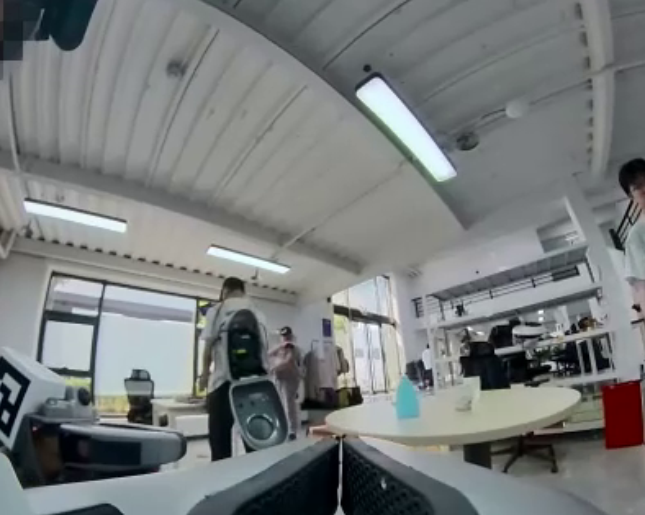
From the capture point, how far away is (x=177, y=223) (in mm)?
3150

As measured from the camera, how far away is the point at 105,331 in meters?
3.252

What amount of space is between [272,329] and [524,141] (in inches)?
202.48

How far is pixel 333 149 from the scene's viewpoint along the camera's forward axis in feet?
7.688

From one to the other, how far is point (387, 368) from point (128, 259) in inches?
238.83

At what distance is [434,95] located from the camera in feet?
5.998

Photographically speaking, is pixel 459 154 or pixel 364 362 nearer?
pixel 459 154

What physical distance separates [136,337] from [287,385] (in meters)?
2.748

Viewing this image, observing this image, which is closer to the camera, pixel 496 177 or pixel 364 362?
pixel 496 177

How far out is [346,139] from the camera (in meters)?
2.252

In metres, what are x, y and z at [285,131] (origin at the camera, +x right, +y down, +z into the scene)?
(-0.322, -1.109, 2.151)

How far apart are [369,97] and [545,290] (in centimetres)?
715.9

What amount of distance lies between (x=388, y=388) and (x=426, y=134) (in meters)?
5.665

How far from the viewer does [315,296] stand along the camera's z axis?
5.314 m

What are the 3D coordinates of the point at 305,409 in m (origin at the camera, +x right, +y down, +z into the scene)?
(-0.402, 3.190, 4.577)

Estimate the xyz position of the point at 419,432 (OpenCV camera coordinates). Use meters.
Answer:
(0.233, 0.405, 0.462)

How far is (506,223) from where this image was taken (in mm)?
2891

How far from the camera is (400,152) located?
214.3 centimetres

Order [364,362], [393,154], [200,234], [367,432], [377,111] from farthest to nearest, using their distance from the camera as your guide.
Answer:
1. [364,362]
2. [200,234]
3. [393,154]
4. [377,111]
5. [367,432]

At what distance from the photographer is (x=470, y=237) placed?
3.316m

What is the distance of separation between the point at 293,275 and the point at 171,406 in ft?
11.643

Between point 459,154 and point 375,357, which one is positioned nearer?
point 459,154

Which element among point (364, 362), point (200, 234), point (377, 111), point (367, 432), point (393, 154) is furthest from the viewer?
point (364, 362)
